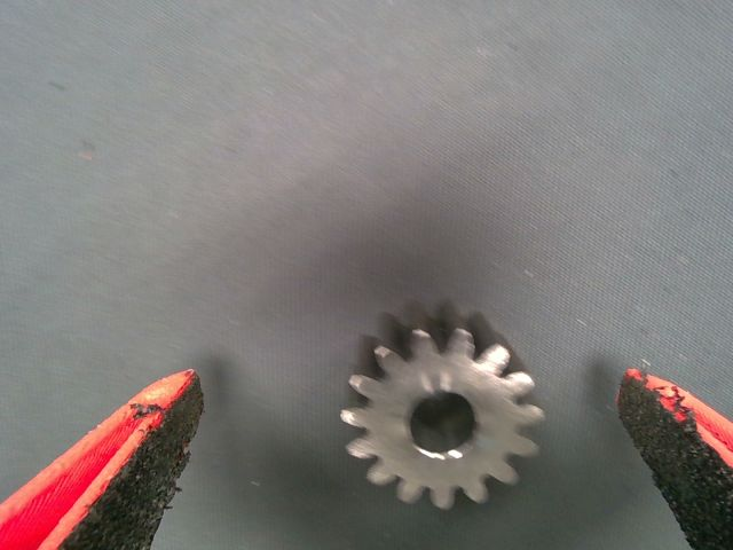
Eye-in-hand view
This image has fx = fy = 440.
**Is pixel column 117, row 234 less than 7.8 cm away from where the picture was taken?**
no

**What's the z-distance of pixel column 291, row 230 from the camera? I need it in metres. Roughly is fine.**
I'd say 0.10 m.

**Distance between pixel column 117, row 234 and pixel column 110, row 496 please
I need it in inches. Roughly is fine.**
Roughly 2 in.

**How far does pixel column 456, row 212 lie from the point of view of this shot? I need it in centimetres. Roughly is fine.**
Looks like 10 cm.

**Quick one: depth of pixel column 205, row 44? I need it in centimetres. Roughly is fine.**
About 9 cm.

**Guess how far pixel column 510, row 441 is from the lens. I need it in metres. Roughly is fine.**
Depth: 0.08 m.

